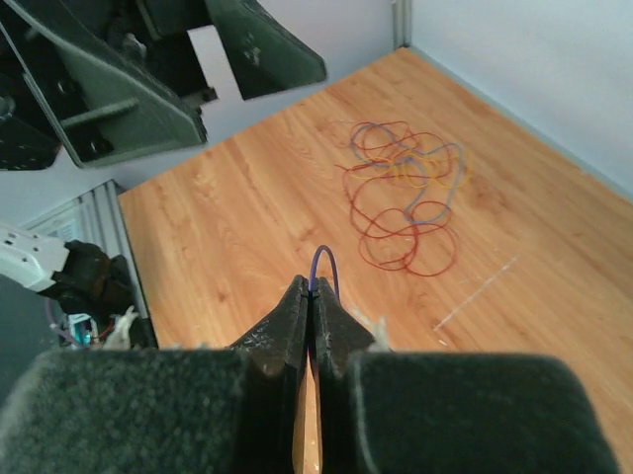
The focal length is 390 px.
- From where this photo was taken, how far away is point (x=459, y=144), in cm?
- about 67.9 cm
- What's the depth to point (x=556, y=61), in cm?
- about 57.8 cm
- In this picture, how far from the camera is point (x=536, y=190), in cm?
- about 59.7 cm
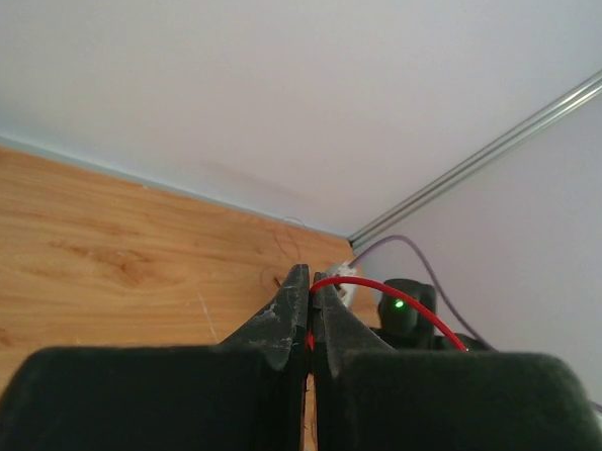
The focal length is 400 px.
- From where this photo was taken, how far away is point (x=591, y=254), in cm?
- about 82.6 cm
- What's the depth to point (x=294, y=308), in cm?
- about 10.1 cm
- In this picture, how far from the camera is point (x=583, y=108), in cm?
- about 88.1 cm
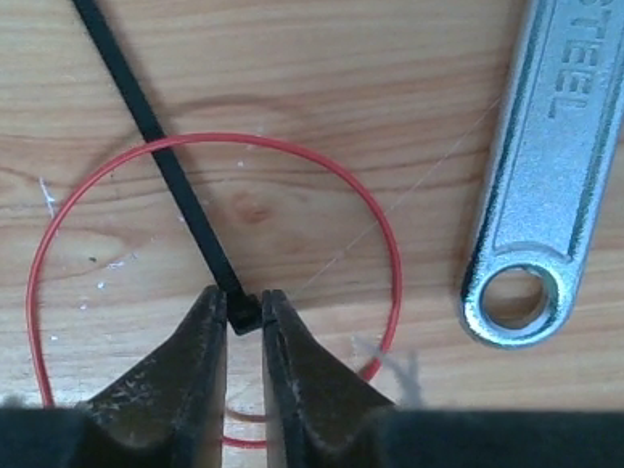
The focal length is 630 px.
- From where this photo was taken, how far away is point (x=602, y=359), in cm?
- about 16.4 cm
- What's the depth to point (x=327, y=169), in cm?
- about 14.4 cm
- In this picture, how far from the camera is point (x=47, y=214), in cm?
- about 14.3 cm
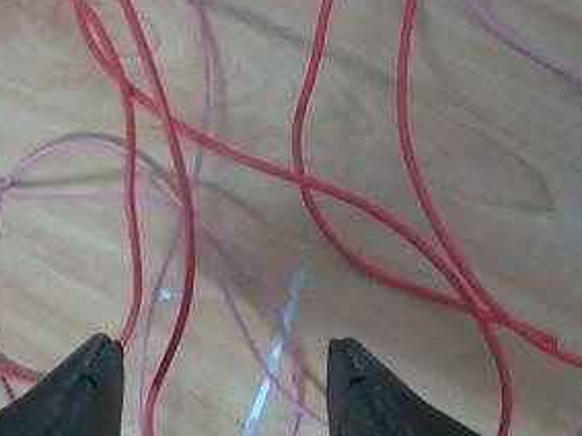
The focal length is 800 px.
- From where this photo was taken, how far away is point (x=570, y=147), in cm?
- about 15.7 cm
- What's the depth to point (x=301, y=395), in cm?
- about 16.7 cm
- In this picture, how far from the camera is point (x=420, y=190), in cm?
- about 15.1 cm
